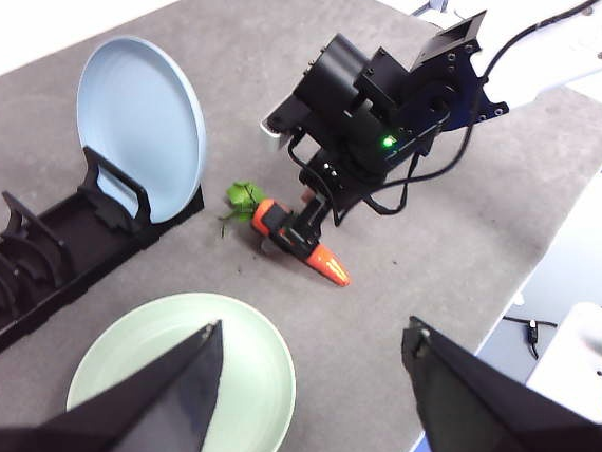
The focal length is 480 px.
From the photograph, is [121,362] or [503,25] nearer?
[503,25]

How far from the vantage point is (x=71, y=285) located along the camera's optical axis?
50.7 cm

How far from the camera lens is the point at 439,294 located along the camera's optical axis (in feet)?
1.769

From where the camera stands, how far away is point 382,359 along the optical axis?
1.597ft

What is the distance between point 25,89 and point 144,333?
19.21 inches

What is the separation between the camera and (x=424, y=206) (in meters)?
0.626

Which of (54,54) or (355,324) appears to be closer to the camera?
(355,324)

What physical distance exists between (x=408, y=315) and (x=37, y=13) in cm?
71.6

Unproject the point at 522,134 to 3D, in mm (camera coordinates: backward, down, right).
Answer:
(-728, -139, 337)

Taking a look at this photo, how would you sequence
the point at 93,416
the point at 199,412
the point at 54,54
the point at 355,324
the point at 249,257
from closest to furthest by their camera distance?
the point at 93,416 < the point at 199,412 < the point at 355,324 < the point at 249,257 < the point at 54,54

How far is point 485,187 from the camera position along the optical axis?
2.138ft

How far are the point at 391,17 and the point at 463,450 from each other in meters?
0.967

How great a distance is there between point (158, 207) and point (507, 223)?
43.1cm

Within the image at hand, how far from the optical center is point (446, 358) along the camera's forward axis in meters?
0.102

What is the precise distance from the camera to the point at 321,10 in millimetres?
943

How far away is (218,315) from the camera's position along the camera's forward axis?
500 mm

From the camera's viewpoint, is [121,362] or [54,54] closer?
[121,362]

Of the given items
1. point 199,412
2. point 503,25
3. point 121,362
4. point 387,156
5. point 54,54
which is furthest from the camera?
point 54,54

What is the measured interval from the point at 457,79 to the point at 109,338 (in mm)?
388

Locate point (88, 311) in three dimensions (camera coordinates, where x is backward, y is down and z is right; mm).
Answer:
(-510, 89, -223)

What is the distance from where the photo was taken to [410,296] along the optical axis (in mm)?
536

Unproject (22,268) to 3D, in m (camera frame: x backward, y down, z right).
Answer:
(-0.518, 0.045, -0.294)

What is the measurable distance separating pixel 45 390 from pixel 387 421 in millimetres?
321
